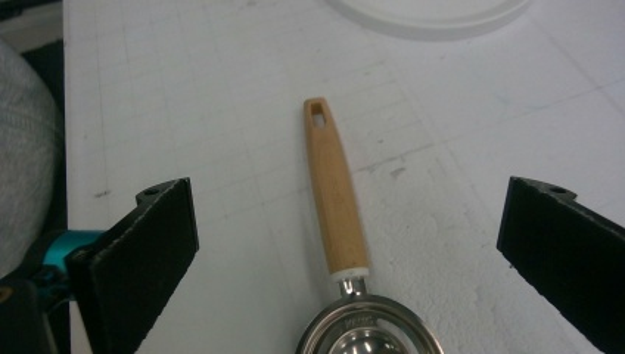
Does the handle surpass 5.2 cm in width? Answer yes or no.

no

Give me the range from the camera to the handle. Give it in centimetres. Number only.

18.4

